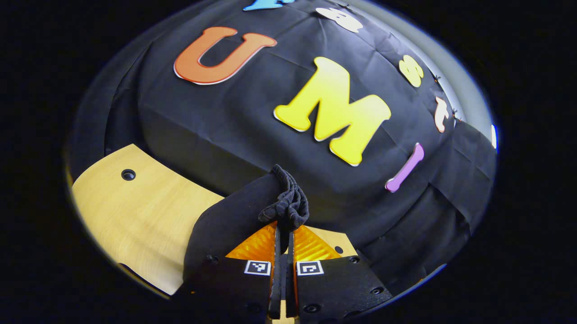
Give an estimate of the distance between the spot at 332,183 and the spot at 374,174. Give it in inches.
The distance is about 7.6 in.
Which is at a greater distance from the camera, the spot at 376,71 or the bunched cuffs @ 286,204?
I think the spot at 376,71.
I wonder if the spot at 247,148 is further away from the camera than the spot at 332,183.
No.
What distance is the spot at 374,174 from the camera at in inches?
Around 19.7 in.
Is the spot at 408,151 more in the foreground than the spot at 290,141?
No.
